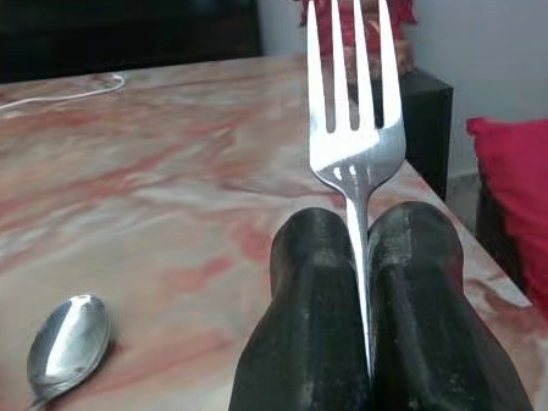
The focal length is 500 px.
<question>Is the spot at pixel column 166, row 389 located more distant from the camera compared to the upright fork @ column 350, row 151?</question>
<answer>yes</answer>
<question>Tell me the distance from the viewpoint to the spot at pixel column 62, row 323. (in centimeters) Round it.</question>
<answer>27 cm</answer>
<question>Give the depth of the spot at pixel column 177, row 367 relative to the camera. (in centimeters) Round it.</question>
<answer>26 cm</answer>
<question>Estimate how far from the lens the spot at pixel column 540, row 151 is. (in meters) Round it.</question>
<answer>0.72 m</answer>
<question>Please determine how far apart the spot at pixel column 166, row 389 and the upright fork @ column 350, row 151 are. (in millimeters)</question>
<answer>184 mm</answer>
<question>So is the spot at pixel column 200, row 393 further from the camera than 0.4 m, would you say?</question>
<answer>no</answer>
